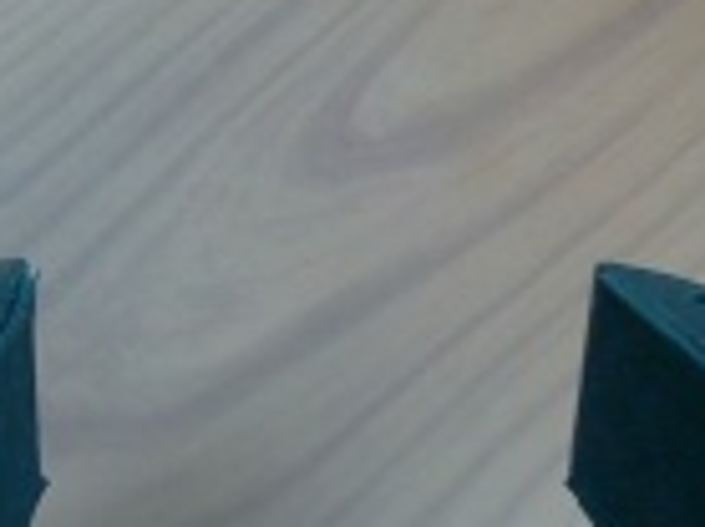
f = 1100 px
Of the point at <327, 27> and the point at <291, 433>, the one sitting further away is the point at <327, 27>.
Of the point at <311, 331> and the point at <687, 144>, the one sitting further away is the point at <687, 144>.
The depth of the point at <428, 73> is 196 mm.
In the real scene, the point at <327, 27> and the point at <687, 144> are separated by 67 mm, point to point.
